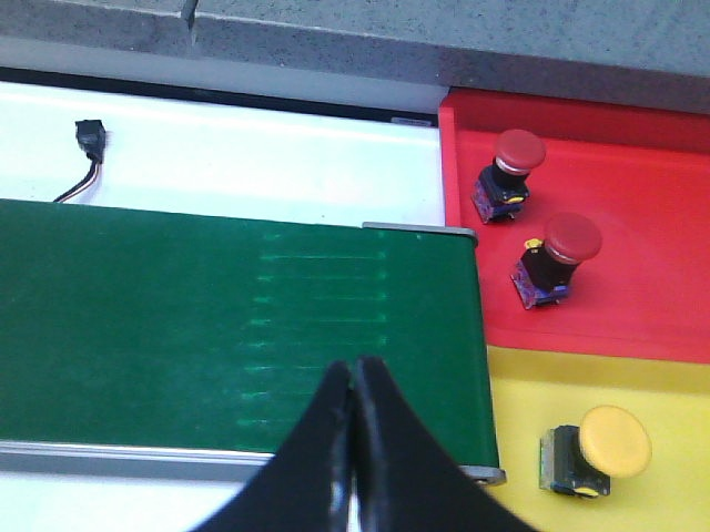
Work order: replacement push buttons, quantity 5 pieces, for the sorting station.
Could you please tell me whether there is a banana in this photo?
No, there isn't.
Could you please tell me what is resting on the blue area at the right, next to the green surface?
The upper area at the right is red rather than blue, and two red-topped buttons are resting on it.
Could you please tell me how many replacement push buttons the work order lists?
The work order lists 5 pieces.
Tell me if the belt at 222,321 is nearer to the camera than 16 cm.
No
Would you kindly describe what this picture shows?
A dark gripper reaches over a green conveyor-like surface, beside a red area holding two red-topped buttons and a yellow area holding one yellow-topped button.
